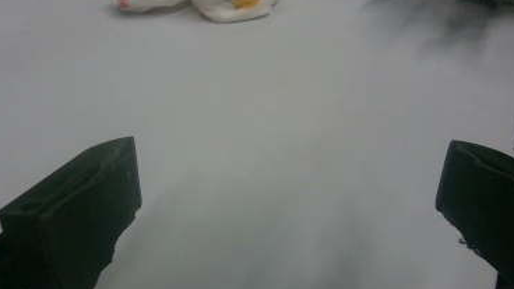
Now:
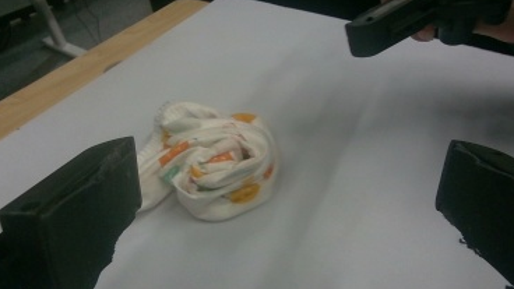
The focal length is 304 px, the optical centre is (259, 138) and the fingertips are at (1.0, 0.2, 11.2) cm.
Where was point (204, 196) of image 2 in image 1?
out of view
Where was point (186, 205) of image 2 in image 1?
[197, 2]
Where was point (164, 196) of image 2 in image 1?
[181, 0]
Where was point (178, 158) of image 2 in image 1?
out of view
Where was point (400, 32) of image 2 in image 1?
out of view
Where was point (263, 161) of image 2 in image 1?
out of view
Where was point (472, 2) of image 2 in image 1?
out of view
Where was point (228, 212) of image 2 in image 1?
[231, 16]
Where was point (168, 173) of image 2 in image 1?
out of view
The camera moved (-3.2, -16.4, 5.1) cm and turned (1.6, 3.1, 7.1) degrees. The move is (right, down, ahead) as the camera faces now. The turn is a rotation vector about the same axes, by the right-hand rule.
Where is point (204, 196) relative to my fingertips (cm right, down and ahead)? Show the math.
Same point in image 1: out of view, so can't triangulate
Depth: about 22.4 cm
Right of the camera = (x - centre x) * depth / focal length = (204 - 259) * 22.4 / 304 = -4.1 cm
Down from the camera = (y - centre y) * depth / focal length = (196 - 138) * 22.4 / 304 = 4.3 cm
Offset = (right, down, depth) - fingertips = (-4.1, 4.3, 22.4) - (1.0, 0.2, 11.2) = (-5.1, 4.1, 11.2) cm
Between the fingers? no
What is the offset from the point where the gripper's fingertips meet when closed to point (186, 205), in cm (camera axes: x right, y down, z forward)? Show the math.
Same point in image 1: (197, 2)
Lens distortion: small
Corrected for the turn = (197, 2) rotated by (-1.6, -3.1, -7.1) degrees = (165, 20)
Shift in y = 20 - 205 = -185 px
Pixels from centre = 20 - 138 = -118 px
Depth = (focal length * move down - pixels from centre * move ahead) / shift = (304 * (-16.4) - (-118) * 5.1) / (-185) = (-4985.6 - (-601.8)) / (-185) = -4383.8 / (-185) = 23.7 cm
Right of the camera = (x - centre x) * depth / focal length = (186 - 259) * 23.7 / 304 = -5.7 cm
Down from the camera = (y - centre y) * depth / focal length = (205 - 138) * 23.7 / 304 = 5.2 cm
Offset = (right, down, depth) - fingertips = (-5.7, 5.2, 23.7) - (1.0, 0.2, 11.2) = (-6.7, 5.0, 12.5) cm
Between the fingers? no
